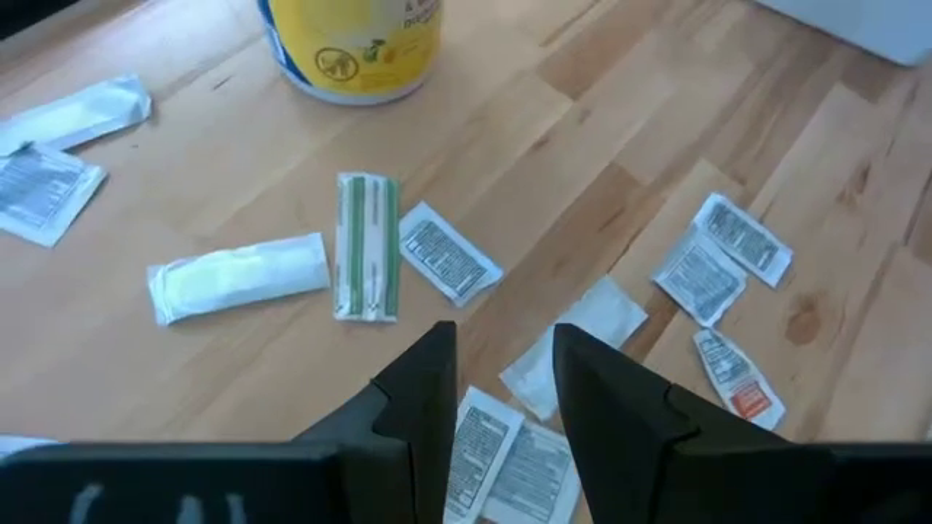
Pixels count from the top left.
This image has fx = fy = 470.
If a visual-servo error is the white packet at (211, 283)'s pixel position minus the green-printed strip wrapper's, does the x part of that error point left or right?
left
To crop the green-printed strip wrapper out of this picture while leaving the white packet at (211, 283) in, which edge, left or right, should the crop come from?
right
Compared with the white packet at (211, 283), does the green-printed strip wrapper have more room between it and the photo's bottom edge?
yes
